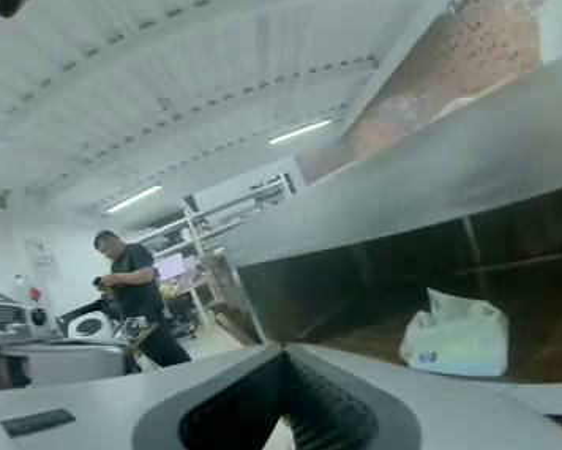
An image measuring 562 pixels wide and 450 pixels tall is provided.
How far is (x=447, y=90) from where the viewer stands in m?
1.67

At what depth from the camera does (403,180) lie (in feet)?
0.62

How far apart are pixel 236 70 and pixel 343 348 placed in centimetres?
238.4

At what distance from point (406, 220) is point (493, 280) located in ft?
1.31

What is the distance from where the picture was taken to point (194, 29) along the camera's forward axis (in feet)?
4.25

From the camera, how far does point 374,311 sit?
524 mm

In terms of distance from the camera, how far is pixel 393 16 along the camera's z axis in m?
1.74

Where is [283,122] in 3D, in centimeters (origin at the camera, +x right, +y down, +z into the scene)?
(2.6, -143.5, 316.0)

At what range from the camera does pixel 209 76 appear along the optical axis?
1.95 m

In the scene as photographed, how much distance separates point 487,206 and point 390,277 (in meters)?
0.58

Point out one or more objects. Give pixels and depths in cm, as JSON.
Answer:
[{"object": "pack", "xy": [457, 337], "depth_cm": 23.8}]

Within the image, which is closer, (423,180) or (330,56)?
(423,180)

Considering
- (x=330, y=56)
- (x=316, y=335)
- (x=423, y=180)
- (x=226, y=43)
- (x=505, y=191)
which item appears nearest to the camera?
(x=505, y=191)

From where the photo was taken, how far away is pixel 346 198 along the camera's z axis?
9.60 inches

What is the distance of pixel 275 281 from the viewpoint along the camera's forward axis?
0.56 m

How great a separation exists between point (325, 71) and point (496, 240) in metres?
2.69

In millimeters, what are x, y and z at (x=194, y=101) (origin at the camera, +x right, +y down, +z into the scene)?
(-894, -1266, 2223)

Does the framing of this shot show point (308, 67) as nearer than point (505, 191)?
No
